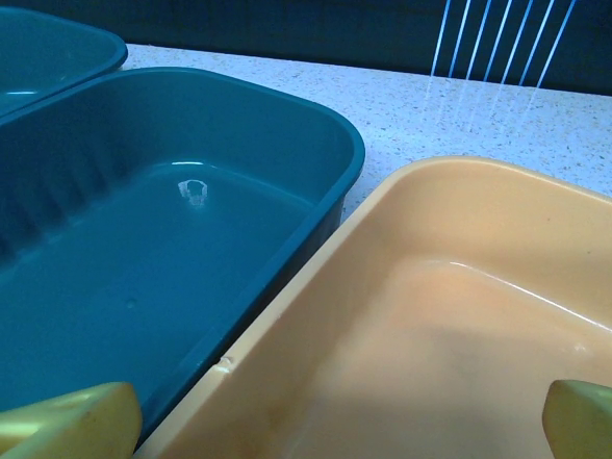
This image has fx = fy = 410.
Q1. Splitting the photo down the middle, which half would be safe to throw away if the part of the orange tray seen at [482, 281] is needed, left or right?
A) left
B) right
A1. A)

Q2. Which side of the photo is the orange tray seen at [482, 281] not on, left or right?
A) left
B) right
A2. A)

